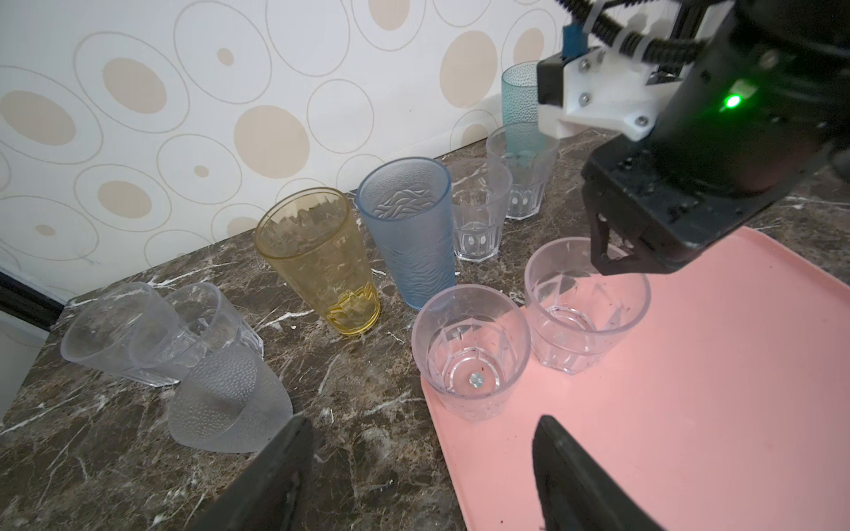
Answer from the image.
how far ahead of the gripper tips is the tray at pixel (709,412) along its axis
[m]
0.096
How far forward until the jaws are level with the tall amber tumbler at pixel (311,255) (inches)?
5.9
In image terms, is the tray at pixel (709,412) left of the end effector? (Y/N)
N
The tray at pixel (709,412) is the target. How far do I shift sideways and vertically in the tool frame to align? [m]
0.228 to the right, 0.113 down
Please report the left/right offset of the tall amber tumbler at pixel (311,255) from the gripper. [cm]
8.3 to the left
